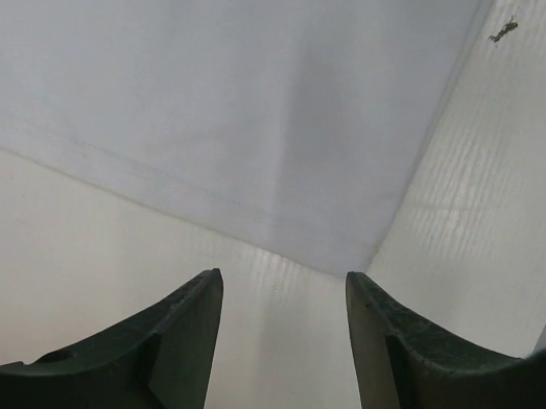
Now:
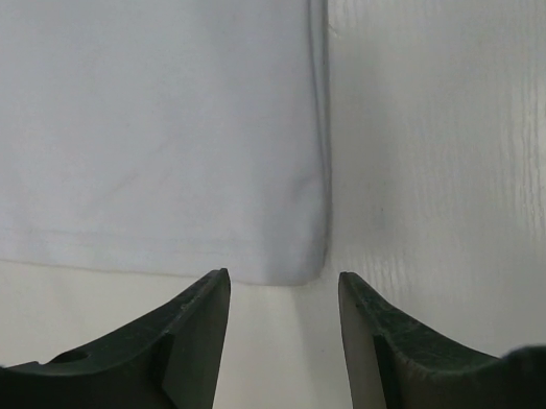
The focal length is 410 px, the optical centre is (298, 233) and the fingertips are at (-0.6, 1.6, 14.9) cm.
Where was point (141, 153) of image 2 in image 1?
[239, 116]
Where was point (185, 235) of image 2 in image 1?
[253, 202]
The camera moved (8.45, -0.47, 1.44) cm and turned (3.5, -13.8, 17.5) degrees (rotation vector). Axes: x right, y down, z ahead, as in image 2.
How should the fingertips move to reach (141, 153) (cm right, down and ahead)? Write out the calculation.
Same point in image 1: (239, 116)
Lens distortion: small
Corrected for the turn = (239, 116) rotated by (-3.5, 13.8, -17.5) degrees = (309, 151)
Parallax in x = 309 − 141 = 168 px
Pixels from centre = 309 − 298 = 11 px
Depth = (focal length × move right − pixels from centre × move ahead) / parallax = (410 × 8.45 − 11 × 1.44) / 168 = (3464.5 − 15.84) / 168 = 3448.66 / 168 = 20.5 cm
Right of the camera = (x − centre x) × depth / focal length = (141 − 298) × 20.5 / 410 = -7.8 cm
Down from the camera = (y − centre y) × depth / focal length = (153 − 233) × 20.5 / 410 = -4.0 cm
From the fingertips = (right, down, depth) − fingertips = (-7.8, -4.0, 20.5) − (-0.6, 1.6, 14.9) = (-7.2, -5.6, 5.6) cm
Would closing now pinch that exact spot? no
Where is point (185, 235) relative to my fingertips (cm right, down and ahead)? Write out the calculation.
Same point in image 1: (253, 202)
Lens distortion: small
Corrected for the turn = (253, 202) rotated by (-3.5, 13.8, -17.5) degrees = (347, 227)
Parallax in x = 347 − 185 = 162 px
Pixels from centre = 347 − 298 = 49 px
Depth = (focal length × move right − pixels from centre × move ahead) / parallax = (410 × 8.45 − 49 × 1.44) / 162 = (3464.5 − 70.56) / 162 = 3393.94 / 162 = 21.0 cm
Right of the camera = (x − centre x) × depth / focal length = (185 − 298) × 21.0 / 410 = -5.8 cm
Down from the camera = (y − centre y) × depth / focal length = (235 − 233) × 21.0 / 410 = 0.1 cm
From the fingertips = (right, down, depth) − fingertips = (-5.8, 0.1, 21.0) − (-0.6, 1.6, 14.9) = (-5.2, -1.5, 6.1) cm
Would closing now pinch that exact spot? no
